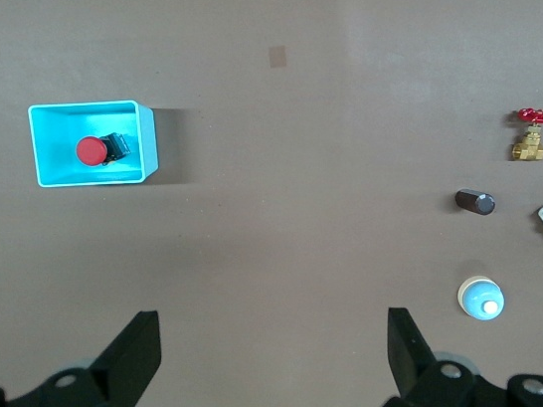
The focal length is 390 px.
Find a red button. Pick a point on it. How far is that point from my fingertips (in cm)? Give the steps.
Where the fingertips would meet: at (276, 318), depth ≈ 16.4 cm
Red button: at (90, 148), depth ≈ 49.9 cm
Ahead = object depth − fingertip depth = 49.9 − 16.4 = 33.5 cm
Right of the fingertips ≈ -26.2 cm
Down from the fingertips ≈ -9.3 cm
Straight-line distance = √(ahead² + right² + down²) = √(33.5² + (-26.2)² + (-9.3)²) = 43.5 cm
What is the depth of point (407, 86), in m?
0.563
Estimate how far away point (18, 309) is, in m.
0.606
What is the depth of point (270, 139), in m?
0.572
